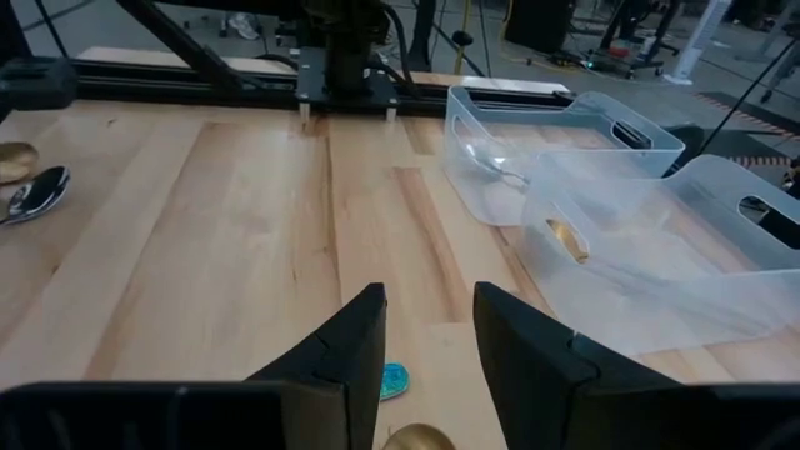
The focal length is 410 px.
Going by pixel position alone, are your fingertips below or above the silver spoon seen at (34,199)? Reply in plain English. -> In the picture, the fingertips are below the silver spoon seen at (34,199).
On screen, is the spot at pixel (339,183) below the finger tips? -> No.
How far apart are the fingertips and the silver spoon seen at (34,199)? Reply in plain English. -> Something like 35.0 centimetres.
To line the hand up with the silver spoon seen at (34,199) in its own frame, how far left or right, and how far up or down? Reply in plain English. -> It's 28.7 centimetres left and 3.2 centimetres down in the gripper's frame.
